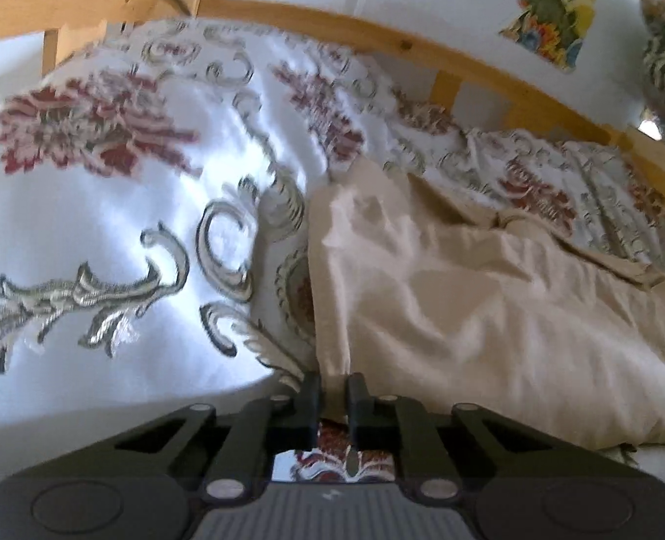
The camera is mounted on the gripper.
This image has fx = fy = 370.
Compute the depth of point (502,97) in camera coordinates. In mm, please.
657 millimeters
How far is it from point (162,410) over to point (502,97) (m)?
0.808 meters
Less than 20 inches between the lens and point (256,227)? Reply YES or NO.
YES
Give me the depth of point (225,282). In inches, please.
7.0 inches
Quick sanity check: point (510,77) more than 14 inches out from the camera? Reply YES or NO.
YES
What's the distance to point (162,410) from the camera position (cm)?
10.9 centimeters
